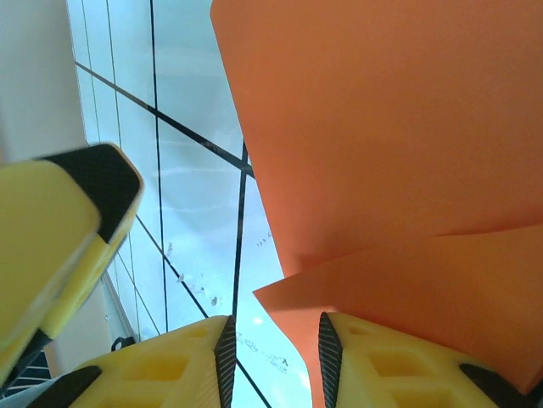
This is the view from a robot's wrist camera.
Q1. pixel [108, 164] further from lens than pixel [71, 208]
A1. Yes.

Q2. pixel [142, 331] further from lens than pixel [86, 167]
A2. Yes.

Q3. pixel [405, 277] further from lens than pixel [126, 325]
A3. No.

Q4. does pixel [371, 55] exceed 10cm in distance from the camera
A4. No.

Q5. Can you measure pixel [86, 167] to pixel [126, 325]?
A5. 43.3cm.

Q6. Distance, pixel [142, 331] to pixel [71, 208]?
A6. 36.0cm.

